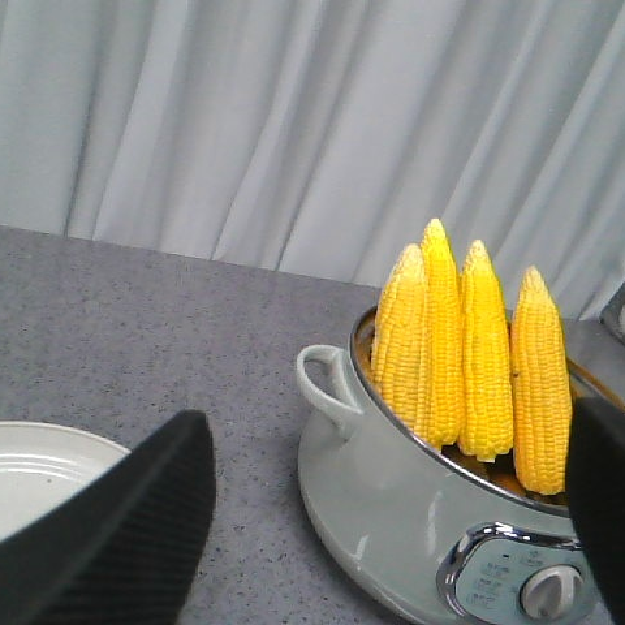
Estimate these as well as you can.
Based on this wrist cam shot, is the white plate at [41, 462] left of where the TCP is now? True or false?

true

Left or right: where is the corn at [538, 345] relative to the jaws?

right

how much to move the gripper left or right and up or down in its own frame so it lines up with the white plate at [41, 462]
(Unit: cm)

22 cm left, 19 cm down

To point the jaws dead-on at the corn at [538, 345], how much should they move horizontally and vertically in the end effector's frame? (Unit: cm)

13 cm right, 16 cm down

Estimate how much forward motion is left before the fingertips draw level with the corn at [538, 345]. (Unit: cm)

approx. 36 cm

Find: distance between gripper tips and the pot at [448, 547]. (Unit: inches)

approx. 11 in

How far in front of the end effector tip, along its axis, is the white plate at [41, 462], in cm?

approx. 25 cm

